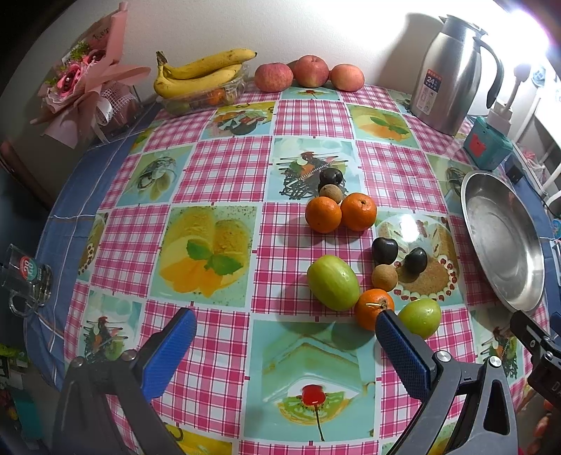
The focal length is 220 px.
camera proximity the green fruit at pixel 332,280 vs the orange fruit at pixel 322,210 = The green fruit.
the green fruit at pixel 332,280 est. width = 4.9 centimeters.
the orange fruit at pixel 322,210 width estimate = 3.6 centimeters.
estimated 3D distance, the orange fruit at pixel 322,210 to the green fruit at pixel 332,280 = 6.8 centimeters.
